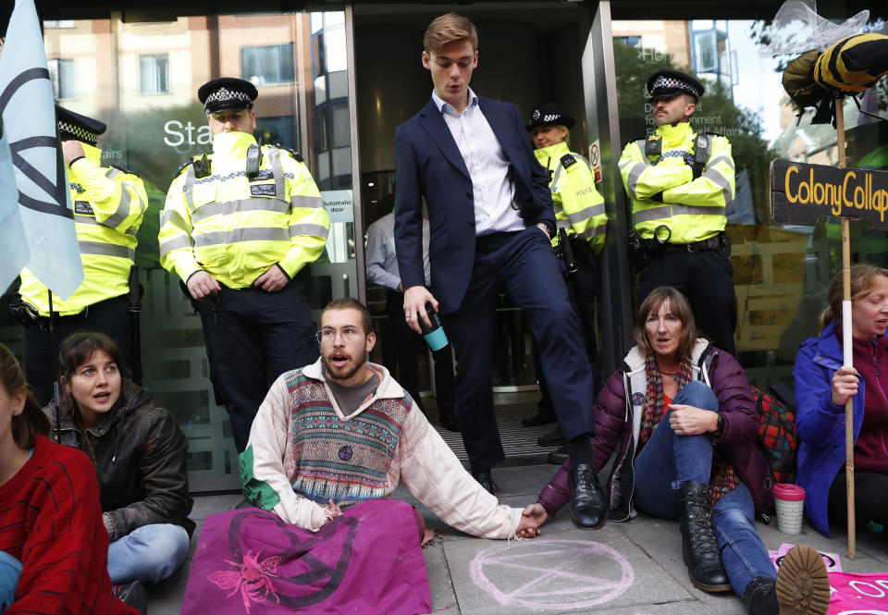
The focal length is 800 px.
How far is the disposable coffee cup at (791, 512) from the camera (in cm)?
347.9
